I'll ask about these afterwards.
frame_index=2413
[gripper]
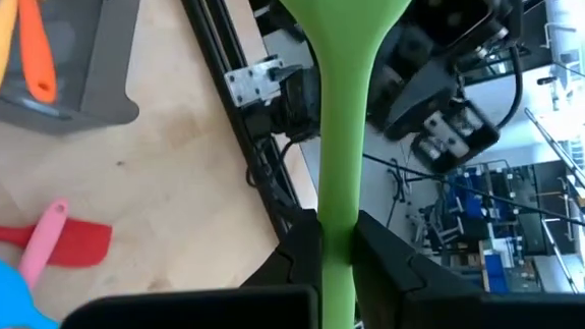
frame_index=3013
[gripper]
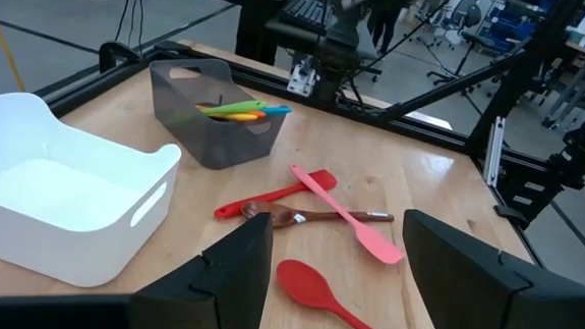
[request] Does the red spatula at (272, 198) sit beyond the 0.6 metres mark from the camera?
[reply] no
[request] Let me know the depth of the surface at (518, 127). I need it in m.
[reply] about 3.544 metres
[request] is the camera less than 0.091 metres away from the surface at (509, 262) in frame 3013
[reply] yes
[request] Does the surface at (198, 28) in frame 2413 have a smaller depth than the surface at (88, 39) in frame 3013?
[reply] yes
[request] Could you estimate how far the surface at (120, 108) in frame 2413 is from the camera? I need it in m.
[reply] about 0.275 metres
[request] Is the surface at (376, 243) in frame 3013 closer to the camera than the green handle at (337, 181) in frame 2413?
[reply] no
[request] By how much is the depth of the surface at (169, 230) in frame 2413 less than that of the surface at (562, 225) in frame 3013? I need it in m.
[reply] 2.000 metres
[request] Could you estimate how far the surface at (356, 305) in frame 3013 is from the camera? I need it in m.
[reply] about 0.339 metres
